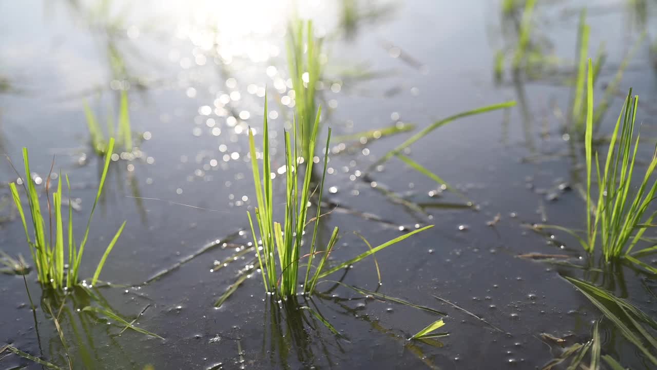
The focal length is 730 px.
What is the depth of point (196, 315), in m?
0.670
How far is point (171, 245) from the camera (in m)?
0.773
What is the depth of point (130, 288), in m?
0.712
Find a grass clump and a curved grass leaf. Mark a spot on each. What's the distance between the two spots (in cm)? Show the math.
Grass clump: pixel (295, 218), depth ≈ 70.0 cm
Curved grass leaf: pixel (372, 252), depth ≈ 66.1 cm
Gap in the image plane ≈ 7.7 cm
Depth gap = 70.0 - 66.1 = 3.9 cm
Distance = √(gap in the image plane² + depth gap²) = √(7.7² + 3.9²) = 8.6 cm
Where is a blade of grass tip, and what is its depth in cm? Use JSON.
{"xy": [588, 153], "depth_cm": 68.6}
